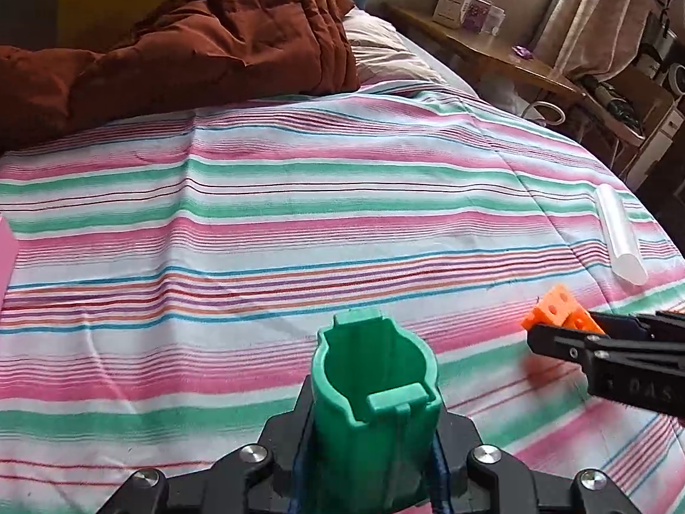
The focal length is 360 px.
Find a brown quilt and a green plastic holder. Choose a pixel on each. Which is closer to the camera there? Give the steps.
Brown quilt: at (257, 30), depth ≈ 30.7 cm
Green plastic holder: at (378, 401), depth ≈ 7.3 cm
Compare the depths: 7.3 < 30.7
Closer to the camera: green plastic holder
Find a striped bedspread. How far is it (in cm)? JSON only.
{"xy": [189, 250], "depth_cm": 18.9}
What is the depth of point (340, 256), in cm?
22.6
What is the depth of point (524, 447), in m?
0.173
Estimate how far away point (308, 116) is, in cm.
30.6
